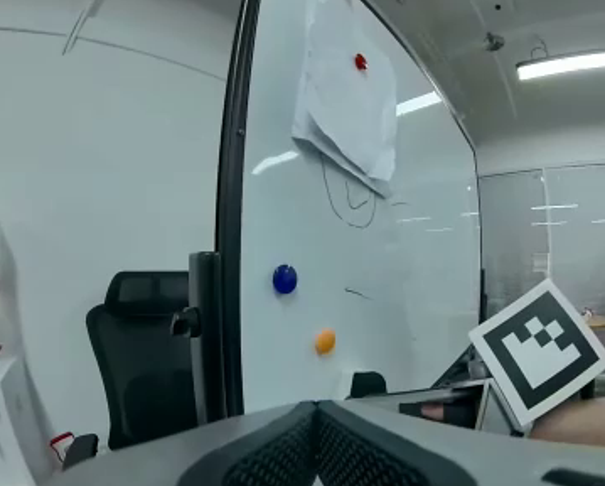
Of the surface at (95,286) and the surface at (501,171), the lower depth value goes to the surface at (95,286).
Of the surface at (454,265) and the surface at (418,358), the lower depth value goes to the surface at (418,358).
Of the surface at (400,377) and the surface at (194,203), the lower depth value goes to the surface at (400,377).
